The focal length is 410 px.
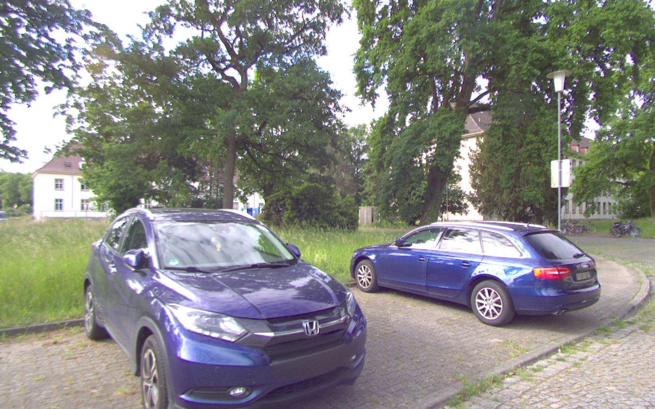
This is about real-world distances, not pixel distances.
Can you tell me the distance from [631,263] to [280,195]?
2436 cm

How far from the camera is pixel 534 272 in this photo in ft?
17.8

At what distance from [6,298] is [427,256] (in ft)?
20.7

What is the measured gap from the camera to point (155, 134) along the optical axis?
867 inches

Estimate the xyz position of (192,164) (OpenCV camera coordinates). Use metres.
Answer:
(-14.95, -4.24, 45.90)

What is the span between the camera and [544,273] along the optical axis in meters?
5.43

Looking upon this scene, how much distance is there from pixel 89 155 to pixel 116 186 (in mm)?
5340

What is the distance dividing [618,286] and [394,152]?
52.6 ft

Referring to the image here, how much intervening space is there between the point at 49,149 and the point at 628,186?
65.2 m

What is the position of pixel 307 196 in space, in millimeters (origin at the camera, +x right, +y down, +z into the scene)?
(-1407, -523, 29359)

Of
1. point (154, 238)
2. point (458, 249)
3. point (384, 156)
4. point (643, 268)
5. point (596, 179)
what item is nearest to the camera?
point (154, 238)

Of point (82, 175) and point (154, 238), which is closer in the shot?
point (154, 238)

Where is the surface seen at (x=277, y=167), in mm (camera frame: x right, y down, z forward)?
(-3610, -2540, 29771)

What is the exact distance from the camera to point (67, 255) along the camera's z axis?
23.7ft

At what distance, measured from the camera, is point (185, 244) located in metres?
5.59

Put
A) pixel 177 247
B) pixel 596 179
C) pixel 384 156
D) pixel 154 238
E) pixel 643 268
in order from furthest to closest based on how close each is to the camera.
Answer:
pixel 596 179, pixel 384 156, pixel 643 268, pixel 177 247, pixel 154 238

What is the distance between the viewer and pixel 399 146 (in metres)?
25.2

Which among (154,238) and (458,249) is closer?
(154,238)

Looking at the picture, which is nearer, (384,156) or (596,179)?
(384,156)

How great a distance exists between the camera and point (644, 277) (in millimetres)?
9496

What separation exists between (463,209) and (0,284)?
150ft

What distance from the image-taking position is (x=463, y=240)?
688cm

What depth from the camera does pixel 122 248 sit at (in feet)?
14.1
